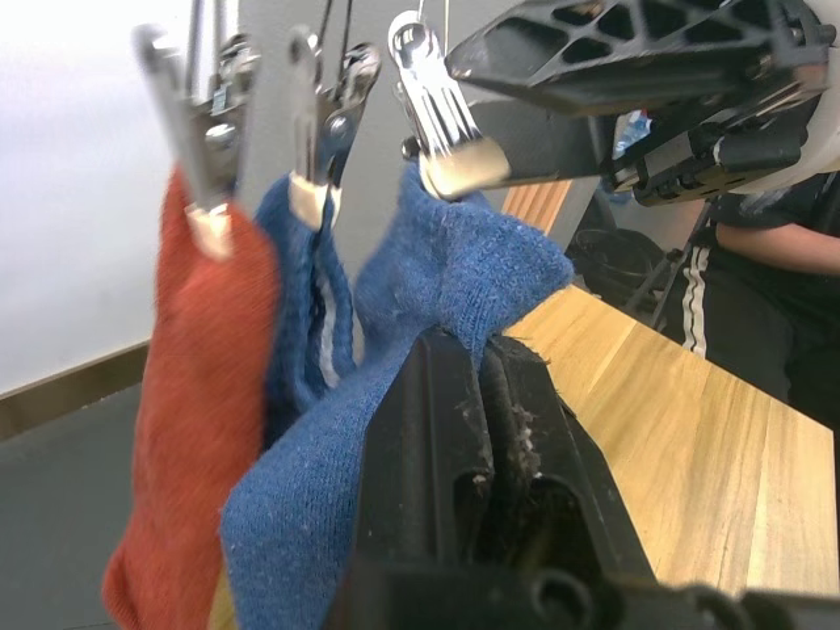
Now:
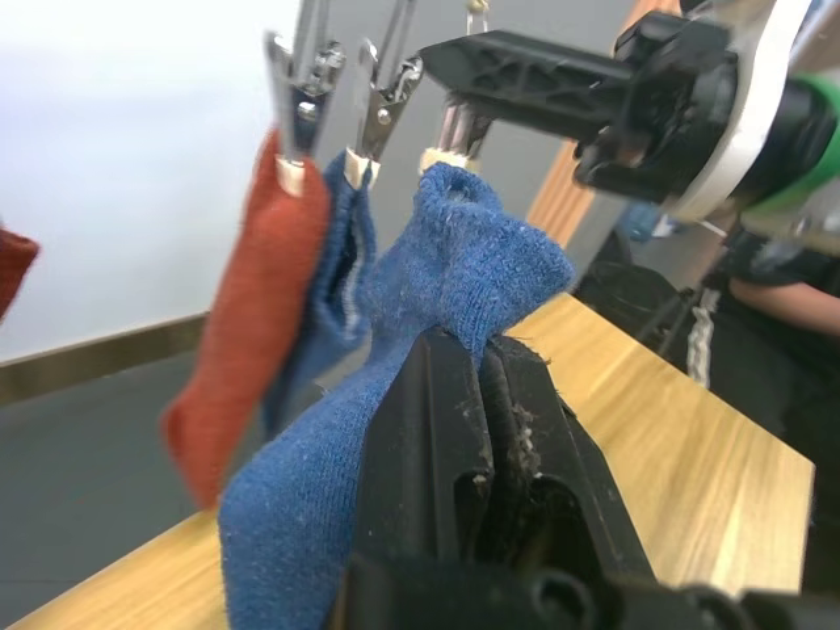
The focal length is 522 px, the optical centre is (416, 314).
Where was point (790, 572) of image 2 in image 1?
[826, 563]
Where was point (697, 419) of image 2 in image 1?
[708, 398]
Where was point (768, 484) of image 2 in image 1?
[790, 463]
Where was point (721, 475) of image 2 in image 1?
[740, 459]
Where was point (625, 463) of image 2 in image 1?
[639, 461]
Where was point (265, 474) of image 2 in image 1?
on the gripper
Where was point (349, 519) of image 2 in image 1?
on the gripper
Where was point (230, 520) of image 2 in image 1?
on the gripper
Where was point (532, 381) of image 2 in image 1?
on the gripper
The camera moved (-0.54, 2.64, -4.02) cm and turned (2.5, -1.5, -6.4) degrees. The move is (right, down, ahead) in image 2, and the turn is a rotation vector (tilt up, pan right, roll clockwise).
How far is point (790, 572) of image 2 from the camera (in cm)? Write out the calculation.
In image 1: (826, 563)
Lens distortion: too large to triangulate
Depth: about 37.5 cm
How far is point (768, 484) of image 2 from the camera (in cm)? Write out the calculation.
In image 1: (790, 463)
Lens distortion: small
Corrected for the turn = (790, 463) rotated by (-2.5, 1.5, 6.4) degrees = (796, 534)
Parallax in y = 534 - 484 = 50 px
Pixels from centre = 534 - 314 = 220 px
Depth = (focal length * move down - pixels from centre * move ahead) / parallax = (522 * 2.64 - 220 * (-4.02)) / 50 = (1378.08 - (-884.4)) / 50 = 2262.48 / 50 = 45.2 cm
